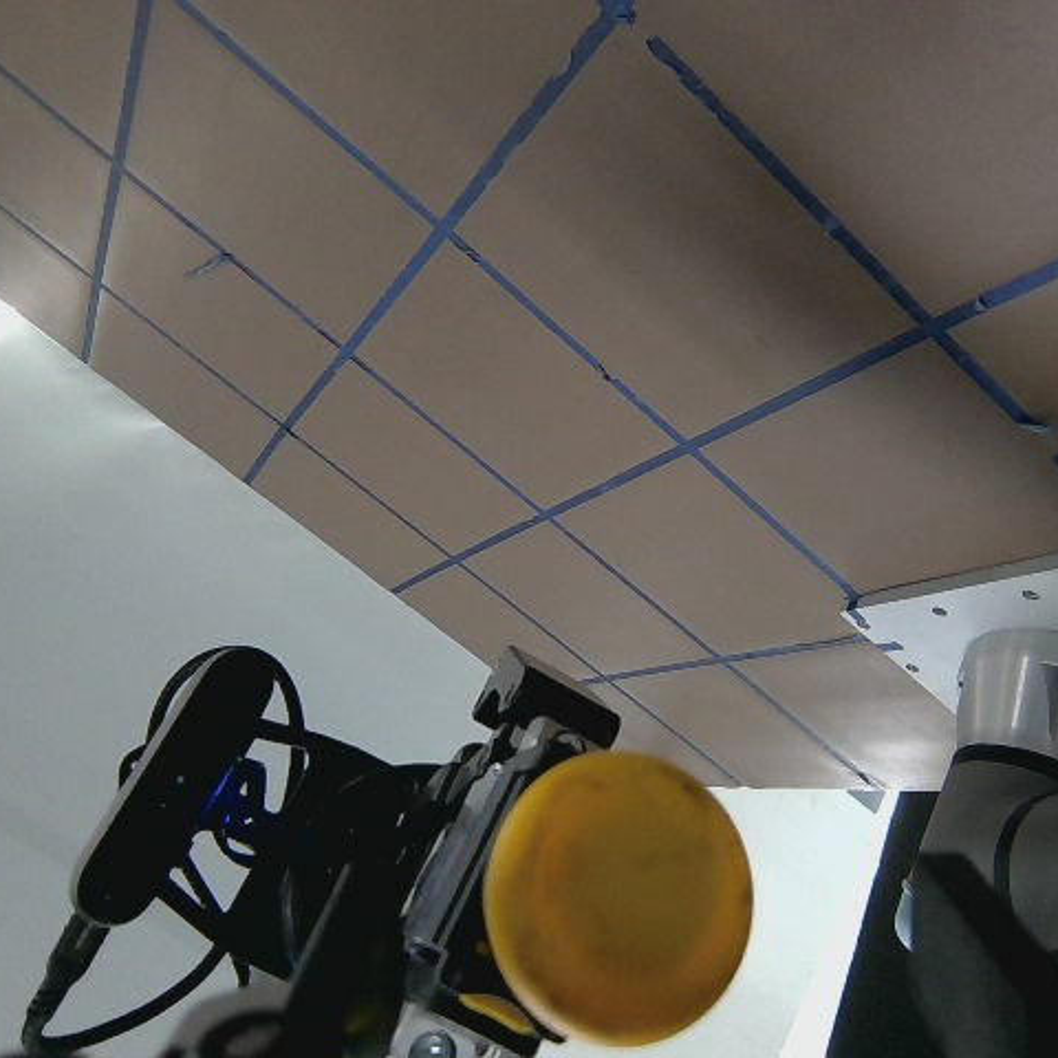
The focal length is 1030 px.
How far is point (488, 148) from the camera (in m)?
0.63
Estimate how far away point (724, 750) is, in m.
1.26
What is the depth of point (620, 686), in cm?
125.6
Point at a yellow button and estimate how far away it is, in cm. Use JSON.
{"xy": [618, 887], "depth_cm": 12.6}
